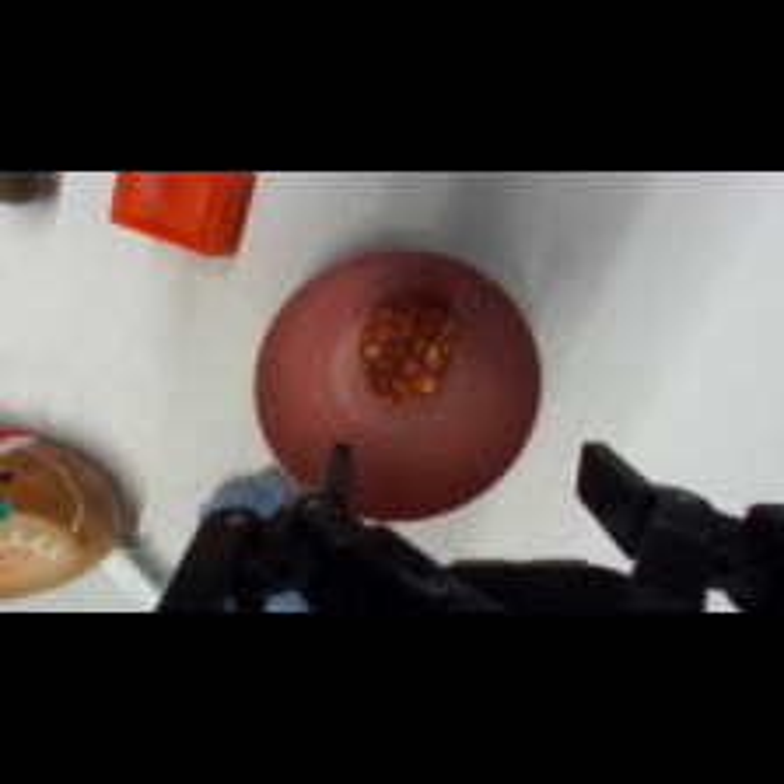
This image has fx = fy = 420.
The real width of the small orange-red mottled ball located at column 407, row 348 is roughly 62 millimeters.
